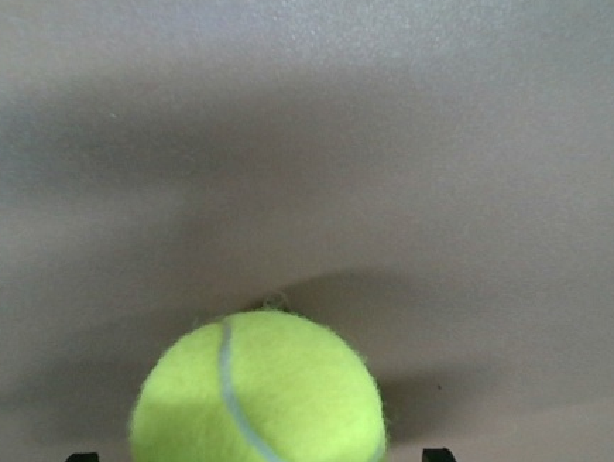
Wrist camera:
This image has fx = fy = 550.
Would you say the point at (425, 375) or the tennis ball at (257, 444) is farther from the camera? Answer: the point at (425, 375)
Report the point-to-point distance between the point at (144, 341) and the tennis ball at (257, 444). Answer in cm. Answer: 6.6cm
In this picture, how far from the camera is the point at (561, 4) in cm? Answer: 14.6cm
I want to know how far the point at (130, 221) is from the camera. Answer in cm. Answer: 16.0cm
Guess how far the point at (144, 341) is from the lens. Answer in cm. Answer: 17.2cm
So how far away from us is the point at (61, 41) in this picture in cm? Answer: 14.6cm
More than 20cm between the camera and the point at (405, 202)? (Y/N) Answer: N
